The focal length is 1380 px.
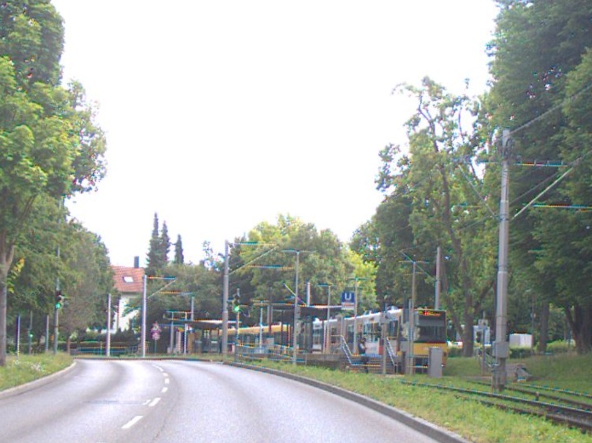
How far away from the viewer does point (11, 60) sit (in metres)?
38.6

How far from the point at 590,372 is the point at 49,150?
2834 centimetres

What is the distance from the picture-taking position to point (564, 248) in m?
57.4

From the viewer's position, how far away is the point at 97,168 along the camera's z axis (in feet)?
129

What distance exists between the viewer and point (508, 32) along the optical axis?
68914 millimetres

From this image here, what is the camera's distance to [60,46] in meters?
37.9

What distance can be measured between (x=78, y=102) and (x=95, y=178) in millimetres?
2083

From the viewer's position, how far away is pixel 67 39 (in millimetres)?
38046

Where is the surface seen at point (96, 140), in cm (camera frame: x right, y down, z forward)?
(-562, -215, 3934)

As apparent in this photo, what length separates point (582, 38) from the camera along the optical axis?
61.9 metres

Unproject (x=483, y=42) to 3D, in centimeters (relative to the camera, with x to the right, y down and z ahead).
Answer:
(941, -857, 6935)

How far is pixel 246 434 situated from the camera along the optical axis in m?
20.0

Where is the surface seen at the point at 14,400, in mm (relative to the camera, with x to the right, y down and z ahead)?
(-5858, 3556, 28644)

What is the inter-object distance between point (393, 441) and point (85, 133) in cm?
2239

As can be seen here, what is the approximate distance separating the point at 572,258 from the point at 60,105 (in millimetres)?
27519

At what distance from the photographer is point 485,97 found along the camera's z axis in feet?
254
